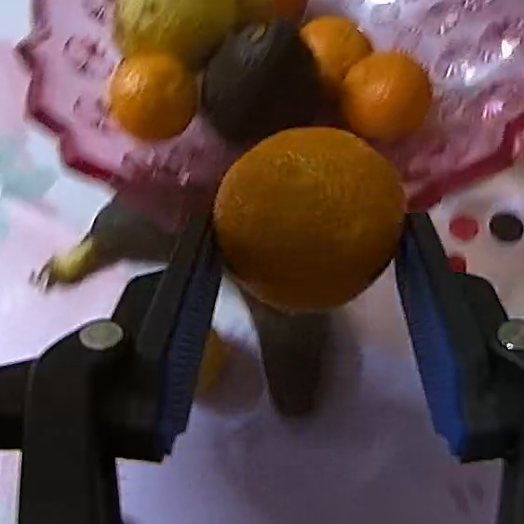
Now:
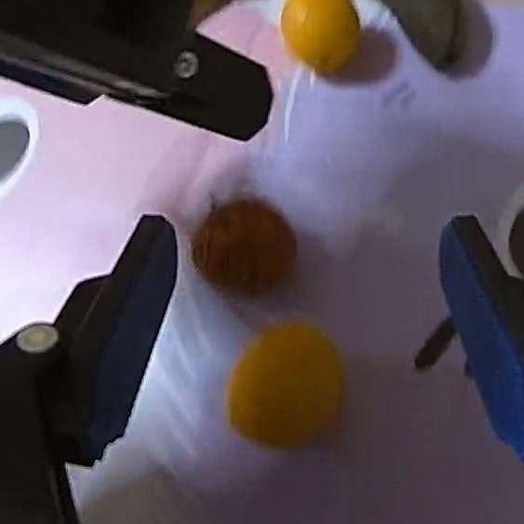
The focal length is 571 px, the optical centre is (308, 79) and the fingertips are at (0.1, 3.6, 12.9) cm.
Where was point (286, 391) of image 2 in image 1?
out of view
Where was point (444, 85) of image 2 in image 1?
[289, 434]
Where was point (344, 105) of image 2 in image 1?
[200, 430]
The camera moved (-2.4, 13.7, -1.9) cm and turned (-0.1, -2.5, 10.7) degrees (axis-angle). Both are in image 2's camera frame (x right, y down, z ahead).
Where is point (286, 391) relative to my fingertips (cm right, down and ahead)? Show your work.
Same point in image 1: out of view, so can't triangulate
Estimated depth: about 13.0 cm
Right of the camera: about -0.6 cm
Down from the camera: about 8.0 cm
From the fingertips = (right, down, depth) - fingertips = (-0.6, 8.0, 13.0) - (0.1, 3.6, 12.9) = (-0.7, 4.4, 0.1) cm
Would the fingertips close on that exact spot? no
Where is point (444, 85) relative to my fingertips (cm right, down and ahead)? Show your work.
Same point in image 1: (289, 434)
Lens distortion: too large to triangulate
Estimated depth: about 21.8 cm
Right of the camera = (x - centre x) * depth / focal length = (444 - 308) * 21.8 / 571 = 5.2 cm
Down from the camera = (y - centre y) * depth / focal length = (85 - 79) * 21.8 / 571 = 0.2 cm
From the fingertips = (right, down, depth) - fingertips = (5.2, 0.2, 21.8) - (0.1, 3.6, 12.9) = (5.1, -3.4, 8.9) cm
Would the fingertips close on that exact spot? no
